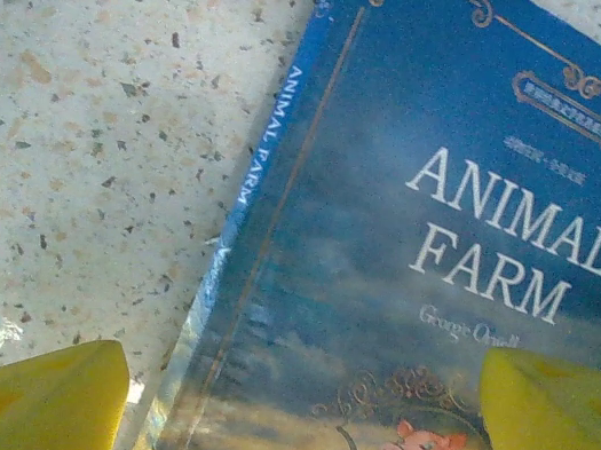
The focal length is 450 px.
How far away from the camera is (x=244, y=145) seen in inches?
4.43

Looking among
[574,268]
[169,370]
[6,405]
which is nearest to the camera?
[6,405]

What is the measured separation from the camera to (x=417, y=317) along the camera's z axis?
121 mm

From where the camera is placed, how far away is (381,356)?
120 millimetres

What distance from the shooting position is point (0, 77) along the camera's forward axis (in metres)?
0.09

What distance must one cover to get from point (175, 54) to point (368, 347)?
8.8cm

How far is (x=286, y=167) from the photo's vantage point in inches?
4.03

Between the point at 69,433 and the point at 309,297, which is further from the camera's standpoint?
the point at 309,297

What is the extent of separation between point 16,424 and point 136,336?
0.05m

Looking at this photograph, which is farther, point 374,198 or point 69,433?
point 374,198

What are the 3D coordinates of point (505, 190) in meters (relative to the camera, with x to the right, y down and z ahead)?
(0.055, -0.009, 0.120)

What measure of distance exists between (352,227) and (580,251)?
73 millimetres

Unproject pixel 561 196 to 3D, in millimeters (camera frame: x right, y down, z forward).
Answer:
(74, -8, 126)

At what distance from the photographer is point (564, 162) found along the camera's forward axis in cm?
12.4

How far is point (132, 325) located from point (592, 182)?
0.13 m

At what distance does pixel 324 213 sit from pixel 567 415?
0.201 ft

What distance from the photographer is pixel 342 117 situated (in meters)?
0.10

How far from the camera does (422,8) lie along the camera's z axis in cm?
10.4

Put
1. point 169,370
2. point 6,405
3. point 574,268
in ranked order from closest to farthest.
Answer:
point 6,405 → point 169,370 → point 574,268

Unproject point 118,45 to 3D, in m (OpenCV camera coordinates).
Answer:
(-0.042, -0.041, 0.099)

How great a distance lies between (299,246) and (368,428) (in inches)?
2.20

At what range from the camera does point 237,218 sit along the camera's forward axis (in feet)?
0.34

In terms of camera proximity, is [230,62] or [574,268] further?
[574,268]
